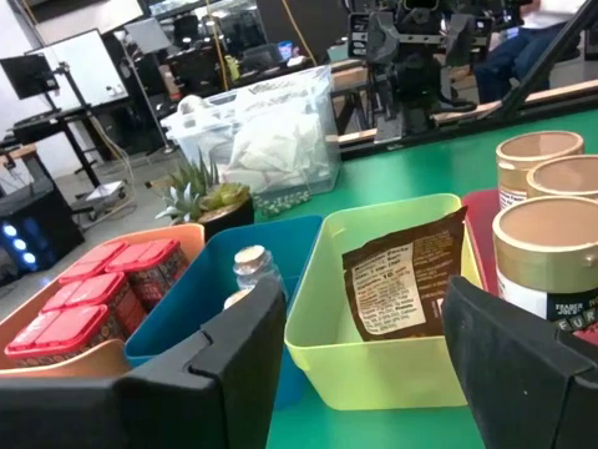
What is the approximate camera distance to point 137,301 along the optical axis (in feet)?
1.342

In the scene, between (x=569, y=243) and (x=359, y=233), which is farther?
(x=359, y=233)

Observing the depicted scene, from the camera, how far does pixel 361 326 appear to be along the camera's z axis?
0.271m

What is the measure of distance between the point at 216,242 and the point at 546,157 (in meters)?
0.333

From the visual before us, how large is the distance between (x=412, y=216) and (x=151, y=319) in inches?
10.52

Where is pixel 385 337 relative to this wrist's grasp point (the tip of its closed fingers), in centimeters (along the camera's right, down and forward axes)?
(4.3, 5.7, 16.6)

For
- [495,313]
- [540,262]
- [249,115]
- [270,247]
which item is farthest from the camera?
[249,115]

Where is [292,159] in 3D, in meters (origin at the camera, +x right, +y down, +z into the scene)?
(-0.011, -0.115, 0.715)

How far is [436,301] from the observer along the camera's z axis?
0.899 ft

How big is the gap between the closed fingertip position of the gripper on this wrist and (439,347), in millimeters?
158

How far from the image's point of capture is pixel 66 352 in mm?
317

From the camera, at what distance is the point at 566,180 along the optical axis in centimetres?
26.5

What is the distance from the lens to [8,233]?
11.031 feet

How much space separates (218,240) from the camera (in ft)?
1.511

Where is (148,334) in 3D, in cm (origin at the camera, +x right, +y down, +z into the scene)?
(-12.4, 9.1, 34.0)

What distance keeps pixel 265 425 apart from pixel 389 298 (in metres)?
0.198

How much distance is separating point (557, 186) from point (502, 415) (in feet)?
0.803

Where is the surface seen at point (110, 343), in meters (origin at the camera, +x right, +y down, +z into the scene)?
(-0.142, 0.090, 0.312)

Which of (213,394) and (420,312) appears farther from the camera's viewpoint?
(420,312)

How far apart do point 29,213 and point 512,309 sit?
391.4cm

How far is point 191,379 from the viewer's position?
0.058 meters

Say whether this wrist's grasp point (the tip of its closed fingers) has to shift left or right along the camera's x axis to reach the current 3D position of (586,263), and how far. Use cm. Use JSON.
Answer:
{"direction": "right", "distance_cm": 12.7}

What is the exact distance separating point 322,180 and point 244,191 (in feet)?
0.653

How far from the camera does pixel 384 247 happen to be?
0.822 feet

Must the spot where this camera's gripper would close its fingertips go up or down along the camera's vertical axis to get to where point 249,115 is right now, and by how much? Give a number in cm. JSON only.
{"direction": "up", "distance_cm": 20.3}

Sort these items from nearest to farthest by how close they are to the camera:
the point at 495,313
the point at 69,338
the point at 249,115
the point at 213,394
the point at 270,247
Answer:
the point at 213,394
the point at 495,313
the point at 69,338
the point at 270,247
the point at 249,115
